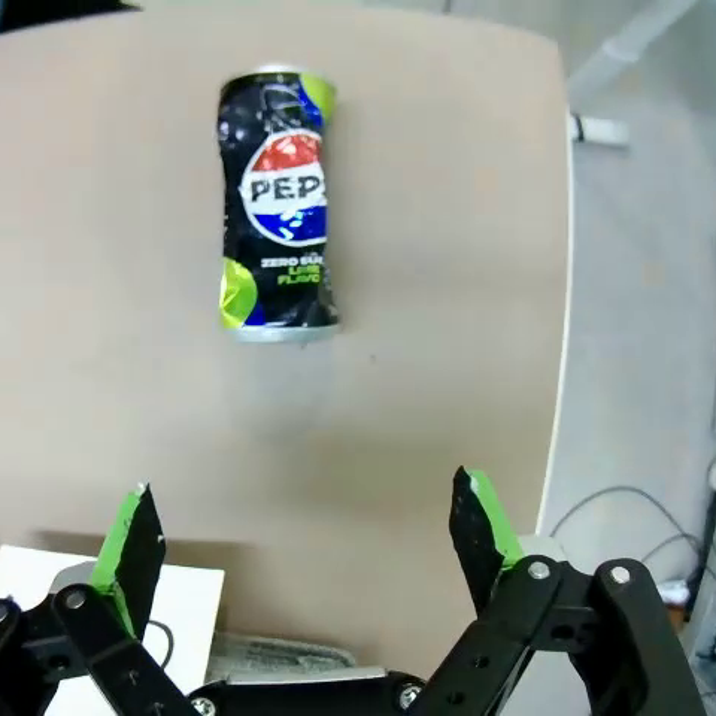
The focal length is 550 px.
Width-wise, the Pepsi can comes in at 4.2 cm.
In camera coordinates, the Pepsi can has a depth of 20.7 cm.
